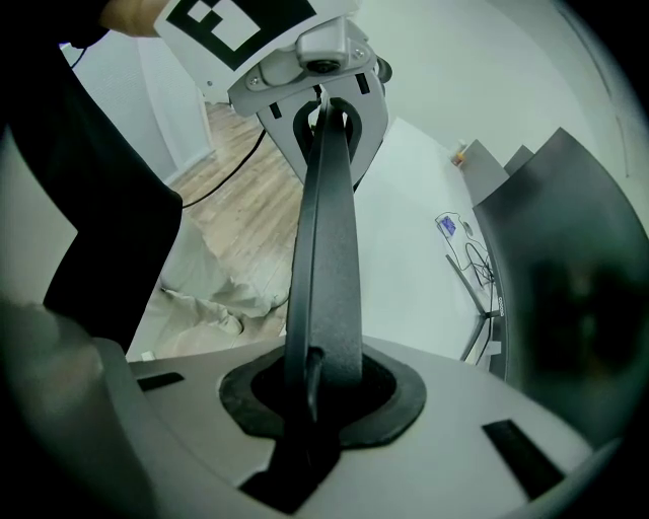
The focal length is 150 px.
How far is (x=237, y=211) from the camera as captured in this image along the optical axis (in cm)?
114.1

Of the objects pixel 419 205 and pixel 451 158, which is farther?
pixel 451 158

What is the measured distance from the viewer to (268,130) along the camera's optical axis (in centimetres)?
9.8

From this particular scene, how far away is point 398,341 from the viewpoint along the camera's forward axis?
0.258 m

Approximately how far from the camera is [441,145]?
3.305 ft

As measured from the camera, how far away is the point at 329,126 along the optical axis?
0.351 feet

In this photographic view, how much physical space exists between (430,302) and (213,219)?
4.734 ft

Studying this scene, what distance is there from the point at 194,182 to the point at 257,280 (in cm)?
125.7

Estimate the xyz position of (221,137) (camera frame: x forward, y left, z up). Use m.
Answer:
(1.520, 1.434, 1.654)

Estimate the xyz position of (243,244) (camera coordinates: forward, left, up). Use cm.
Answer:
(104.1, 60.6, 9.7)

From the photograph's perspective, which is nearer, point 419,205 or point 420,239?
point 420,239

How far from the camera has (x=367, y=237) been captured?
334 mm

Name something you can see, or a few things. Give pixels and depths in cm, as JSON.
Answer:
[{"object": "slim dark-grey plastic keyboard", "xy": [331, 253], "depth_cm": 7.1}]

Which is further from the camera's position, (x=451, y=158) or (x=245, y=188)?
(x=245, y=188)

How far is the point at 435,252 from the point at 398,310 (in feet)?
0.741

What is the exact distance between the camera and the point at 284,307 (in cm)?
93.9

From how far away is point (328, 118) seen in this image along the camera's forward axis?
111 millimetres

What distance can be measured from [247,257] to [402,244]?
990 millimetres
